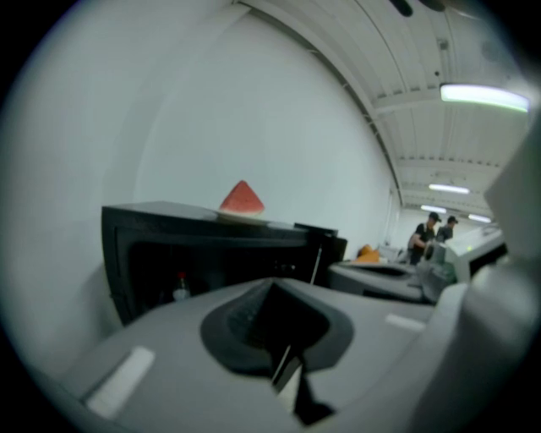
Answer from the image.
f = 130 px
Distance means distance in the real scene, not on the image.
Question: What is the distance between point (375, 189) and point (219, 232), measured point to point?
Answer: 232.9 cm

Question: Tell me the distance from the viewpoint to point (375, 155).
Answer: 157.6 cm

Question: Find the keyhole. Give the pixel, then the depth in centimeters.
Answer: I can't see the keyhole here.

